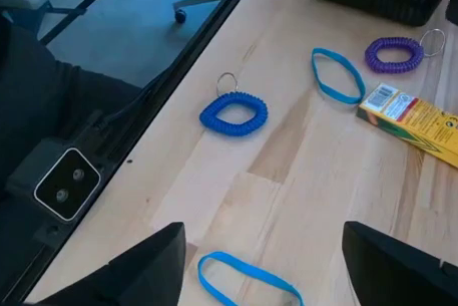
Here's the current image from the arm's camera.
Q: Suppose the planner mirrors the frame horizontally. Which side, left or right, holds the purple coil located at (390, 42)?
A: left
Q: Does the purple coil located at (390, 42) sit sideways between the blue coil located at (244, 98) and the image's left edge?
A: no
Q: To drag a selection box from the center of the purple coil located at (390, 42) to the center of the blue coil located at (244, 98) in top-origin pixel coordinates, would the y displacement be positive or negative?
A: positive
